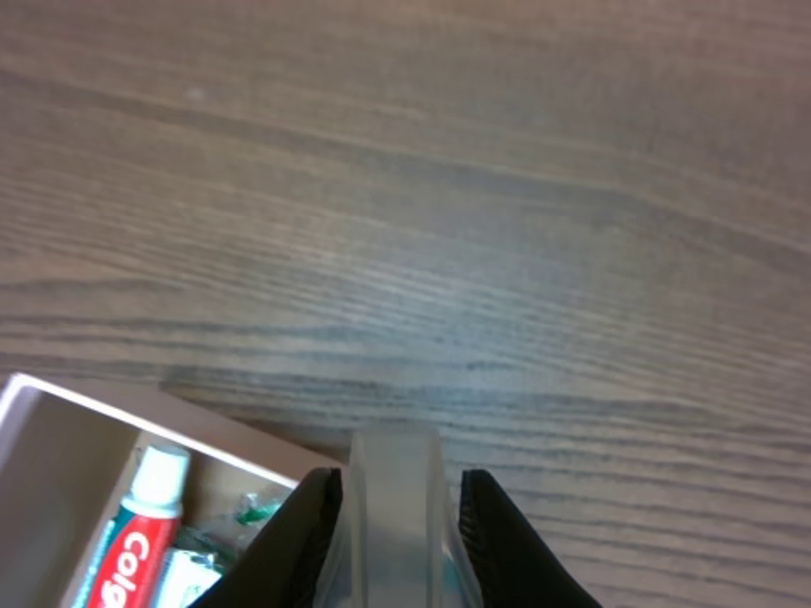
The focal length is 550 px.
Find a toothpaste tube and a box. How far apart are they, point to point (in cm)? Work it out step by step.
Toothpaste tube: pixel (137, 534), depth ≈ 19.6 cm
Box: pixel (10, 541), depth ≈ 17.8 cm
Difference across the image ≈ 3.4 cm
Depth difference = 19.6 - 17.8 = 1.8 cm
Total distance = √(difference across the image² + depth difference²) = √(3.4² + 1.8²) = 3.8 cm
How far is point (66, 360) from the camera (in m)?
0.257
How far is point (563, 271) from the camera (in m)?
0.274
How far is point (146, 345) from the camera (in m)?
0.260
